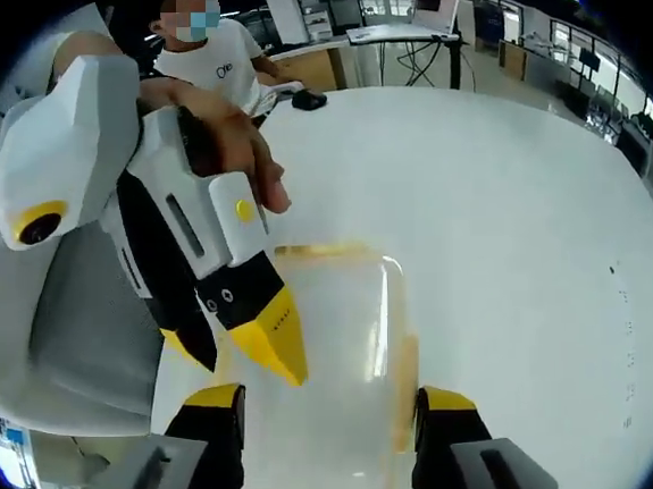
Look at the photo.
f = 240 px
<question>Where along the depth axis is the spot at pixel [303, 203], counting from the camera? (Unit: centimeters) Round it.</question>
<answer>approximately 29 centimeters</answer>
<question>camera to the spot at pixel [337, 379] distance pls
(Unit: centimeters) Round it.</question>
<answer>approximately 17 centimeters</answer>
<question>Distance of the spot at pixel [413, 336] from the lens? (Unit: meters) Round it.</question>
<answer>approximately 0.18 meters</answer>
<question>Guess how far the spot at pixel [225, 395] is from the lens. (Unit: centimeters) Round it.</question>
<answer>approximately 8 centimeters</answer>
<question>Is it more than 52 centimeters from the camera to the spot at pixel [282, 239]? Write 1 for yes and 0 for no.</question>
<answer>0</answer>
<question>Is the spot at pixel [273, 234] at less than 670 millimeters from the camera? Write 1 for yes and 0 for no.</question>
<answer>1</answer>
